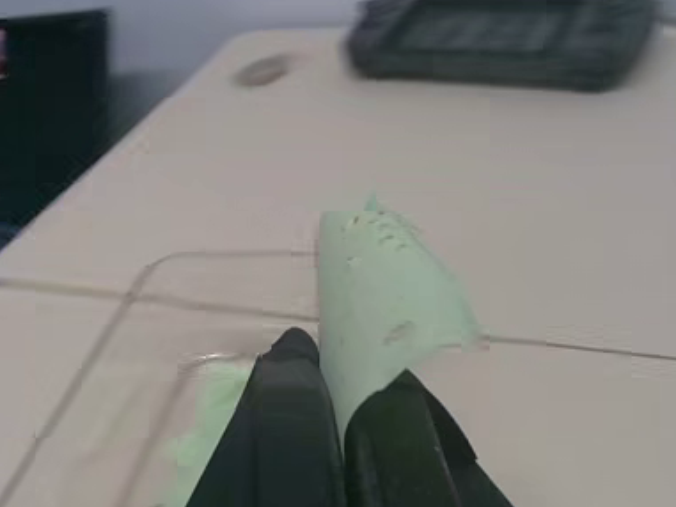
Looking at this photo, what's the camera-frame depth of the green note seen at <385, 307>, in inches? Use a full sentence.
Looking through the camera, the green note seen at <385, 307> is about 3.2 inches away.
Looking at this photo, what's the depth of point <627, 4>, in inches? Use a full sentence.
Looking through the camera, point <627, 4> is about 19.2 inches away.
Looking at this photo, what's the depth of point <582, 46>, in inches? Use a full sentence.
Looking through the camera, point <582, 46> is about 18.5 inches away.
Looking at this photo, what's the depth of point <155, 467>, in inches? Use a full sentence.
Looking through the camera, point <155, 467> is about 9.9 inches away.
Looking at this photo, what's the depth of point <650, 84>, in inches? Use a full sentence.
Looking through the camera, point <650, 84> is about 18.9 inches away.
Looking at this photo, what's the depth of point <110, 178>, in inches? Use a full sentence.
Looking through the camera, point <110, 178> is about 19.3 inches away.
